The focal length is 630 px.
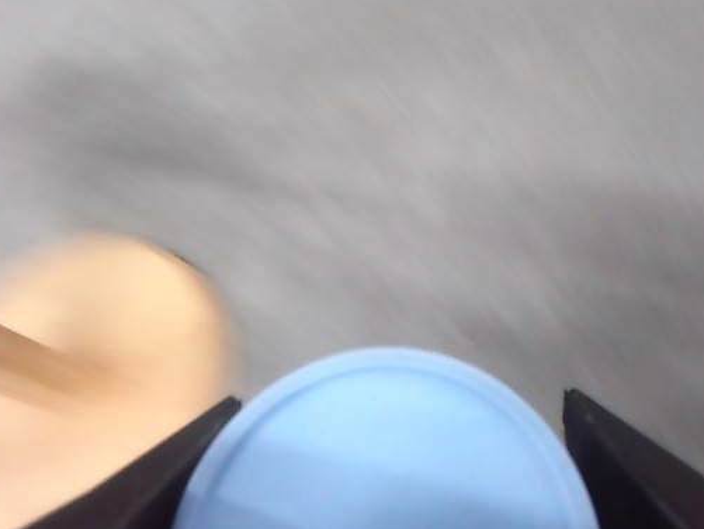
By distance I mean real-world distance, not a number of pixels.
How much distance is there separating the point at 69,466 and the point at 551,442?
0.25 m

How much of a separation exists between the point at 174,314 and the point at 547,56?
0.718 feet

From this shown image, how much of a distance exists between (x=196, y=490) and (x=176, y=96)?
0.33m

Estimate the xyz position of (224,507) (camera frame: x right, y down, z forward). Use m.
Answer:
(-0.018, 0.035, 0.093)

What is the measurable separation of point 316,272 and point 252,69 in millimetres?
149

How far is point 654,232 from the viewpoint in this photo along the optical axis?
0.25 metres

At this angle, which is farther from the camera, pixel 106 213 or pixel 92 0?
pixel 92 0

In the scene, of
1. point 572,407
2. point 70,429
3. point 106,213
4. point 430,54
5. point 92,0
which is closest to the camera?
point 572,407

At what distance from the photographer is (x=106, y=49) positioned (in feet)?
1.42

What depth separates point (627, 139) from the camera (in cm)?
27.6

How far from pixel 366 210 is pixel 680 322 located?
0.15 metres

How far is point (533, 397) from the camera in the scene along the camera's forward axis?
0.790 ft

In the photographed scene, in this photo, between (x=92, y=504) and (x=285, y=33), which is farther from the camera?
(x=285, y=33)

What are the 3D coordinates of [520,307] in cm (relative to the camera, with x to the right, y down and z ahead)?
(7.0, 1.8, 25.8)

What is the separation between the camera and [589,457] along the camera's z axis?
102mm

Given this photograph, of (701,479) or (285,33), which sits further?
(285,33)

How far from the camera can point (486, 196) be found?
287mm

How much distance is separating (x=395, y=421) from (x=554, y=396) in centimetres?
16.3

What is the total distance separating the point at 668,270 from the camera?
0.800 ft

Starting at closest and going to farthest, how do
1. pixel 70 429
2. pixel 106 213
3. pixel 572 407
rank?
pixel 572 407 → pixel 70 429 → pixel 106 213

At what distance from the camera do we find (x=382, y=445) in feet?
0.30

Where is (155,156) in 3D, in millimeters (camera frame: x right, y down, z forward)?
(-112, -61, 373)

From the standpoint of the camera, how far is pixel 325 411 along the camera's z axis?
97 millimetres
